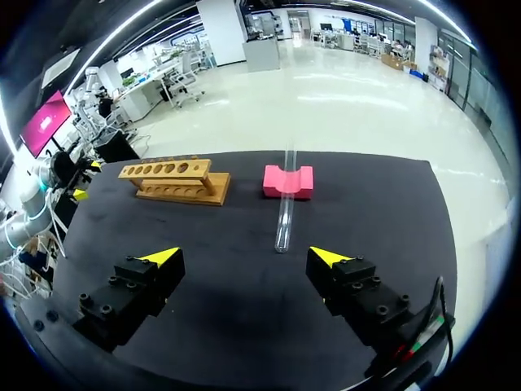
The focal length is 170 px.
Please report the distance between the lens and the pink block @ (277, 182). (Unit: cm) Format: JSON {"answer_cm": 28}
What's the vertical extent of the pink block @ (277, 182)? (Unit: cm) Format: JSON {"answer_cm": 4}
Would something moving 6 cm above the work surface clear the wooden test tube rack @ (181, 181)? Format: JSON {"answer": false}
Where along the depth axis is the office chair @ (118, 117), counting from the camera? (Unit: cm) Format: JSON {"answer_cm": 281}
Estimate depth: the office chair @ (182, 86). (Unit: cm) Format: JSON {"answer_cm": 245}
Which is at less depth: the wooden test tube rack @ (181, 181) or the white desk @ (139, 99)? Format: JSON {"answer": "wooden test tube rack"}
